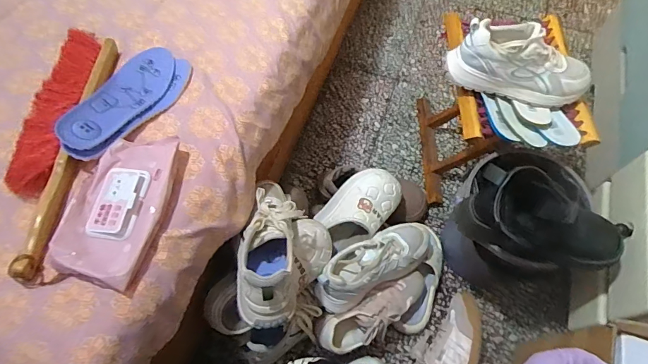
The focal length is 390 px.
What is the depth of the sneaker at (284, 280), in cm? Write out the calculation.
Edge pixels: (271, 181), (266, 328)
Actual span parallel to the image plane ≈ 23.2 cm
Span in the image = √((271 - 266)² + (328 - 181)²) = 147 px
Depth = focal length · actual span / span in the image = 390 · 23.2 / 147 = 61.6 cm
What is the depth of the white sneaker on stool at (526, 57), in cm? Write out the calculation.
Edge pixels: (448, 50), (590, 86)
Actual span parallel to the image plane ≈ 26.2 cm
Span in the image = √((590 - 448)² + (86 - 50)²) = 146 px
Depth = focal length · actual span / span in the image = 390 · 26.2 / 146 = 70.0 cm
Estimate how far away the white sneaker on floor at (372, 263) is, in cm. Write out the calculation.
Edge pixels: (317, 297), (428, 229)
Actual span parallel to the image plane ≈ 25.9 cm
Span in the image = √((428 - 317)² + (297 - 229)²) = 130 px
Depth = focal length · actual span / span in the image = 390 · 25.9 / 130 = 77.7 cm
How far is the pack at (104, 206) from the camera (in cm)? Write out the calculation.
Edge pixels: (169, 137), (102, 286)
Actual span parallel to the image plane ≈ 21.0 cm
Span in the image = √((169 - 102)² + (286 - 137)²) = 163 px
Depth = focal length · actual span / span in the image = 390 · 21.0 / 163 = 50.2 cm
